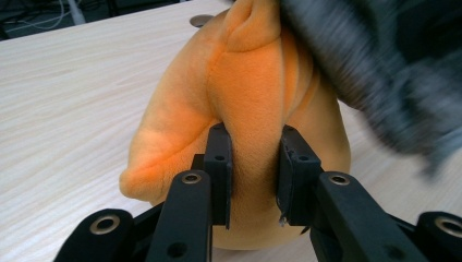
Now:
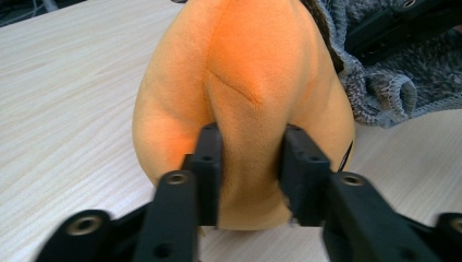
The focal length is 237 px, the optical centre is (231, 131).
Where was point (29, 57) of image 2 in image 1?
[58, 63]
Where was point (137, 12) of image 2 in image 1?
[160, 32]
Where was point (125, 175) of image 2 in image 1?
hidden
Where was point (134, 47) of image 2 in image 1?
[153, 63]
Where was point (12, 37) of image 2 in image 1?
[45, 44]
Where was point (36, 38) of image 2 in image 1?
[66, 46]
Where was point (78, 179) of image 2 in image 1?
[90, 179]
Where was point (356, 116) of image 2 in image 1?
moved
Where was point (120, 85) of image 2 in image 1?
[137, 97]
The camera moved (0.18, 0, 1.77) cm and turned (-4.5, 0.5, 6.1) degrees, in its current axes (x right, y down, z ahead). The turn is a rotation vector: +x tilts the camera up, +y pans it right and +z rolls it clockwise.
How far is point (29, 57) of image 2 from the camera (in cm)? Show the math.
In image 1: (58, 63)
Lens distortion: small
Without the rotation = (58, 63) rotated by (4.5, -0.5, -6.1) degrees = (43, 62)
Disparity in x = 43 - 29 = 14 px
Pixels from centre = 43 - 231 = -188 px
Depth = (focal length * move right - pixels from centre * move ahead) / disparity = (237 * 0.18 - (-188) * 1.77) / 14 = (42.66 - (-332.76)) / 14 = 375.42 / 14 = 26.8 cm
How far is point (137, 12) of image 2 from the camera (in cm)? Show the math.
In image 1: (160, 32)
Lens distortion: small
Without the rotation = (160, 32) rotated by (4.5, -0.5, -6.1) degrees = (144, 18)
Disparity in x = 144 - 137 = 7 px, too small to triangulate
Estimated depth: about 32.4 cm
